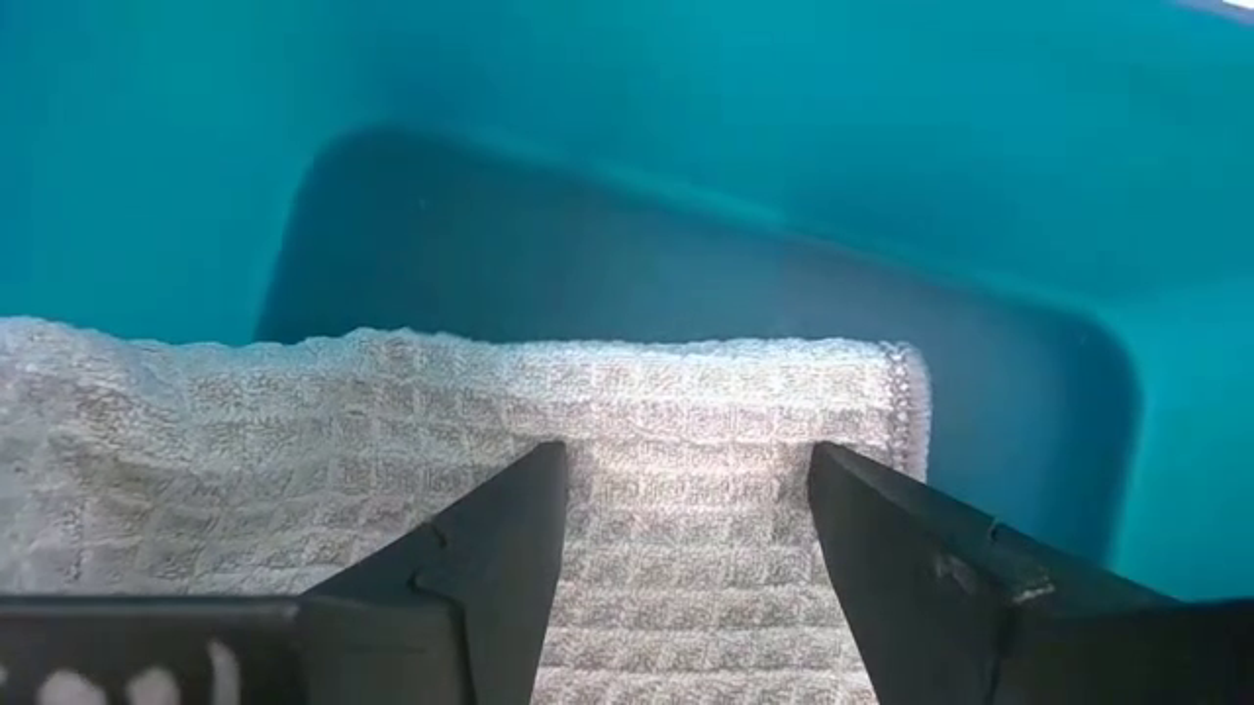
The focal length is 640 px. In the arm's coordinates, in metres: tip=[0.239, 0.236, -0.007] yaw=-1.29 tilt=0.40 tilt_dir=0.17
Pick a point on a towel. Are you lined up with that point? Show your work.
Towel: at (216, 467)
Going straight down, the gripper lands at: (691, 465)
Error right in the image ~ -0.075 m
Error up in the image ~ 0.001 m
Image right, in the arm's axes = (cos(yaw), sin(yaw)) = (cos(-1.29), sin(-1.29)) = (0.277, -0.961)
Image up, in the arm's axes = (-sin(yaw), cos(yaw)) = (0.961, 0.277)
Move = error right * image right + error up * image up = -0.075 * (0.277, -0.961) + 0.001 * (0.961, 0.277) = (-0.020, 0.072) m
Goal = tip + move = (0.239, 0.236) + (-0.020, 0.072) = (0.219, 0.308) m
Length of the move = sqrt((-0.020)**2 + 0.072**2) = 0.075 m
Lined up (within 0.02 m)? 0.075 >= 0.02, so no
